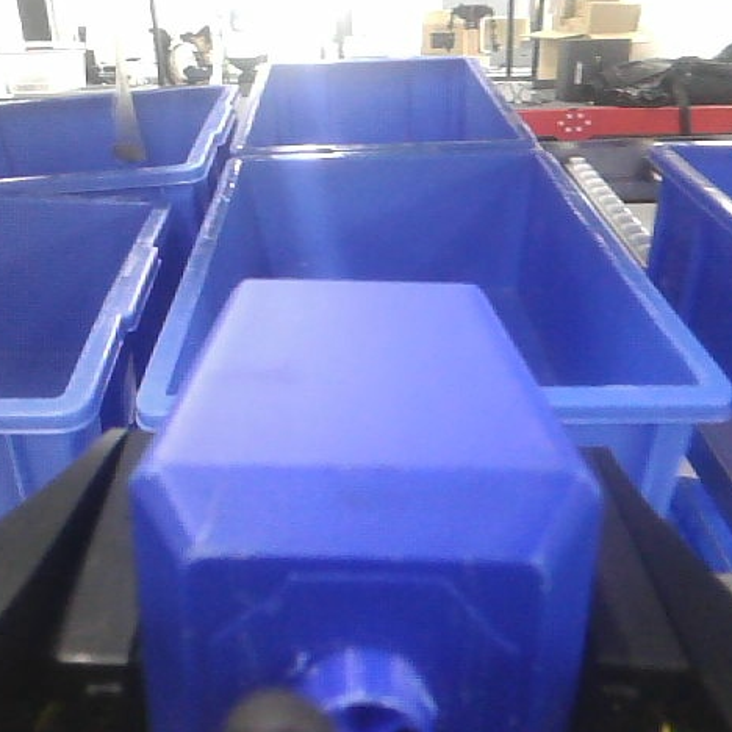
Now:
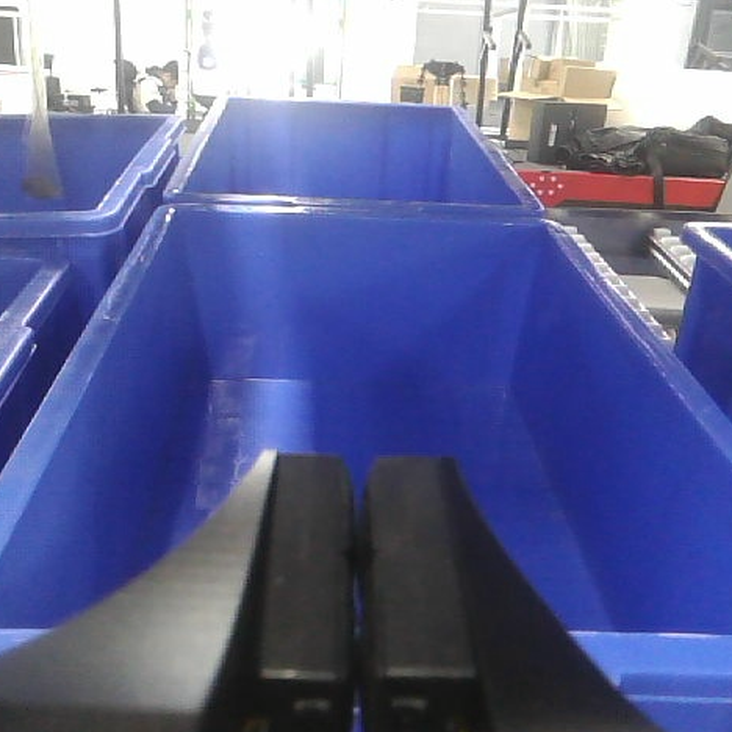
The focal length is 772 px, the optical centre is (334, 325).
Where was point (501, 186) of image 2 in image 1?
[503, 125]
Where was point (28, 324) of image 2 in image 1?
[154, 245]
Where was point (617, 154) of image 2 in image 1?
[642, 87]
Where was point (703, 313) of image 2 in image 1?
[668, 217]
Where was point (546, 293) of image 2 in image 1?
[538, 207]
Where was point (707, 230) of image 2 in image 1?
[670, 148]
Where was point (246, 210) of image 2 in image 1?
[295, 157]
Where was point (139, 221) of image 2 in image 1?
[216, 171]
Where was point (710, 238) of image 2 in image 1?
[670, 154]
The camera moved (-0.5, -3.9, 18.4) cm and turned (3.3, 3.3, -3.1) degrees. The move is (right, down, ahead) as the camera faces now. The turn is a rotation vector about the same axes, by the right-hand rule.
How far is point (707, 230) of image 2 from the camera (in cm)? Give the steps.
Same point in image 1: (670, 148)
Lens distortion: small
With the camera's turn undone = (670, 148) rotated by (-3.3, -3.3, 3.1) degrees = (623, 214)
Shift in x = 623 - 707 = -84 px
Pixels from centre = 623 - 334 = 289 px
Depth = (focal length · move right - pixels from centre · move ahead) / shift = (772 · (-0.5) - 289 · 18.4) / (-84) = (-386 - 5317.6) / (-84) = -5703.6 / (-84) = 67.9 cm
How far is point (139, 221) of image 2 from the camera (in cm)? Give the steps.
Same point in image 1: (216, 171)
Lens distortion: small
With the camera's turn undone = (216, 171) rotated by (-3.3, -3.3, 3.1) degrees = (179, 208)
Shift in x = 179 - 139 = 40 px
Pixels from centre = 179 - 334 = -155 px
Depth = (focal length · move right - pixels from centre · move ahead) / shift = (772 · (-0.5) - (-155) · 18.4) / 40 = (-386 - (-2852)) / 40 = 2466 / 40 = 61.6 cm
